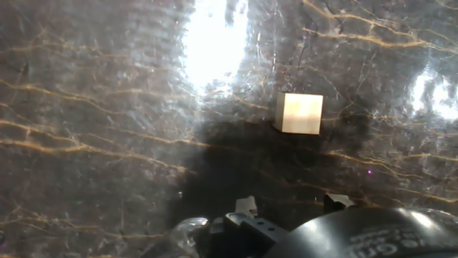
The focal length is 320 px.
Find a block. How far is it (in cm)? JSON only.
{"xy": [298, 113], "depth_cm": 24.7}
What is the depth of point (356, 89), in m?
0.277
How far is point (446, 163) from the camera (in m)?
0.291
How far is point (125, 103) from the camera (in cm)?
26.8
